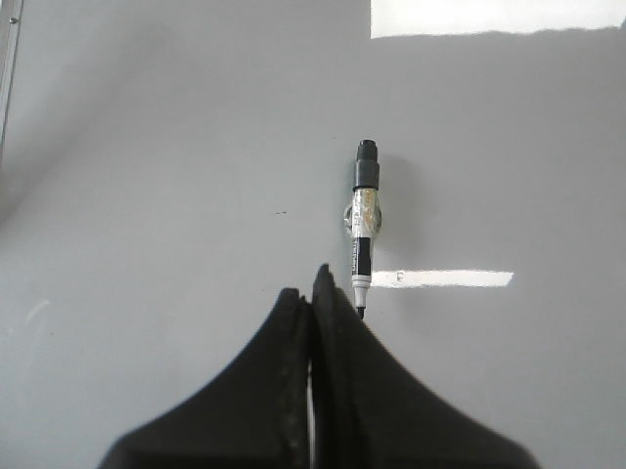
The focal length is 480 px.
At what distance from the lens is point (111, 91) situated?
0.400m

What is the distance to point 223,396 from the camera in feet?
0.233

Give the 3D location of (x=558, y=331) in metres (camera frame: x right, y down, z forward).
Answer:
(0.183, 0.089, 0.362)

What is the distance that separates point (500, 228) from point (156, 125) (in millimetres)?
289

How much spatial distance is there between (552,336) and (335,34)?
0.973 ft

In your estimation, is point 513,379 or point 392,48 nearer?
point 513,379

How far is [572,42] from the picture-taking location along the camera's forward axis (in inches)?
16.21

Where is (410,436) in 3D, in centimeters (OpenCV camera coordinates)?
(1.2, 2.8, 6.1)

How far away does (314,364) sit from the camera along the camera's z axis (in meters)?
0.110

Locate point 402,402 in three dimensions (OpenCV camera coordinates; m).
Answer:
(0.013, 0.028, 0.071)

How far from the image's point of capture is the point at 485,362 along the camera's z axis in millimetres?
357

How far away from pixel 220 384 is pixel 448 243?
0.324 metres

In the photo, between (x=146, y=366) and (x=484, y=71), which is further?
(x=484, y=71)

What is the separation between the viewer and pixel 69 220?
37.8 cm

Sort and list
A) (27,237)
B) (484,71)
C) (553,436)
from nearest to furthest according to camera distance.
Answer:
1. (553,436)
2. (27,237)
3. (484,71)

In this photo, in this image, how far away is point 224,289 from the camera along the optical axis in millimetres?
369

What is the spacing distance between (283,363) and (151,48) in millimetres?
388

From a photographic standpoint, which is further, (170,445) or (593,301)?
(593,301)

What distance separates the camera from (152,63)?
0.406 meters

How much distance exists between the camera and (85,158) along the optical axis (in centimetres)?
38.9

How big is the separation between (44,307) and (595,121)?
0.460 m

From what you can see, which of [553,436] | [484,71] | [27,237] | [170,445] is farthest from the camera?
[484,71]

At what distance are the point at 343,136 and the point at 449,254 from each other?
0.127 metres
